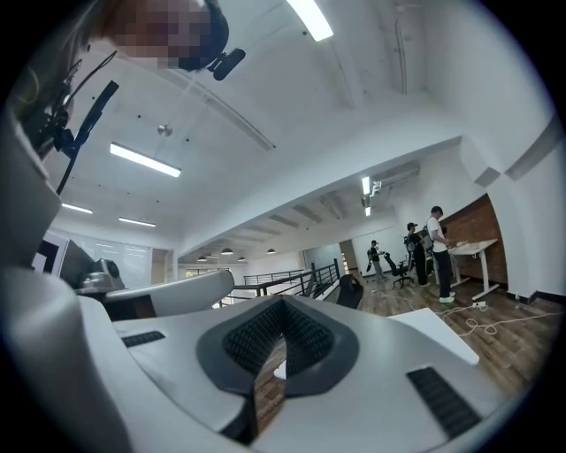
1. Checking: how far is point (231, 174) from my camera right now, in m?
About 2.711 meters.
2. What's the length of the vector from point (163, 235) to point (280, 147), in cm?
approx 489.4 centimeters
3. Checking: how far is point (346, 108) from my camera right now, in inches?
It's 56.7 inches away.
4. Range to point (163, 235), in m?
3.844 meters.
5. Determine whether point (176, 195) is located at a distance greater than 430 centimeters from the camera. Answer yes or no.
no
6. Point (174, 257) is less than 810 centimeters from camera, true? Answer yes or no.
yes
